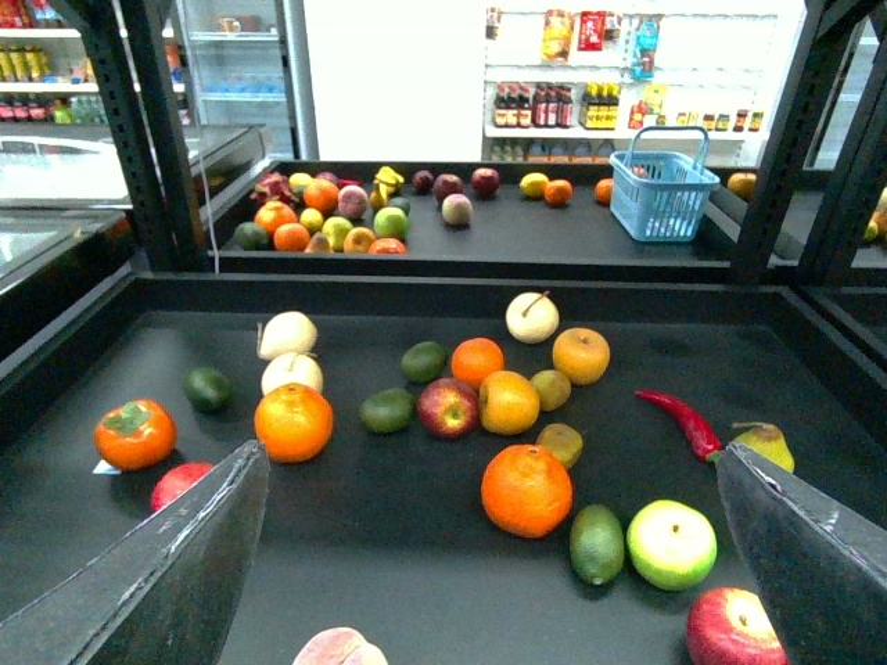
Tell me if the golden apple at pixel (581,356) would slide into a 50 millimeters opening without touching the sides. no
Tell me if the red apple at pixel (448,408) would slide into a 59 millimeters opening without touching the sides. no
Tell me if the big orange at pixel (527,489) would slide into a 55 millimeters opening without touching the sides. no
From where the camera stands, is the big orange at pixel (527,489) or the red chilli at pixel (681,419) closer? the big orange
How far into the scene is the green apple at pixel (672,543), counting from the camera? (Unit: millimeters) roughly 522 millimeters
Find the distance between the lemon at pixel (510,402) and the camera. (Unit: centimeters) roughly 70.1 centimeters
